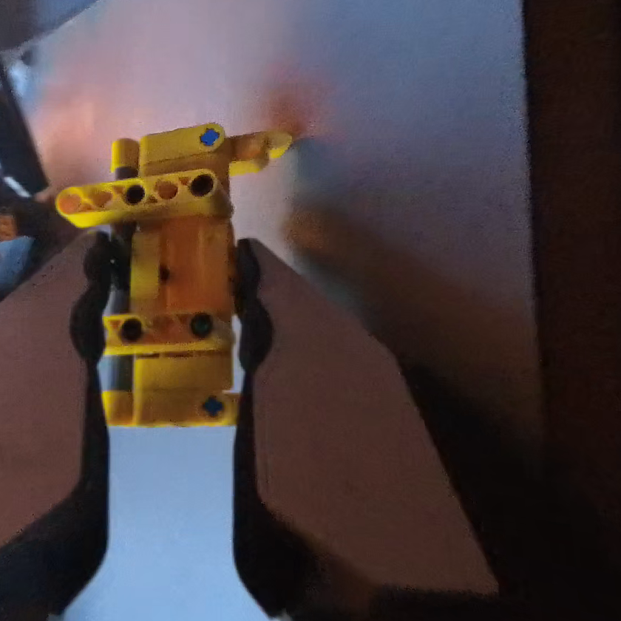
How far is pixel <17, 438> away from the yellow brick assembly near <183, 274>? 6.7 centimeters
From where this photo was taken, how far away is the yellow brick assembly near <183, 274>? 13.5 centimeters
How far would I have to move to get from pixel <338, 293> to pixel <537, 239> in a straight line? 4.4 centimeters
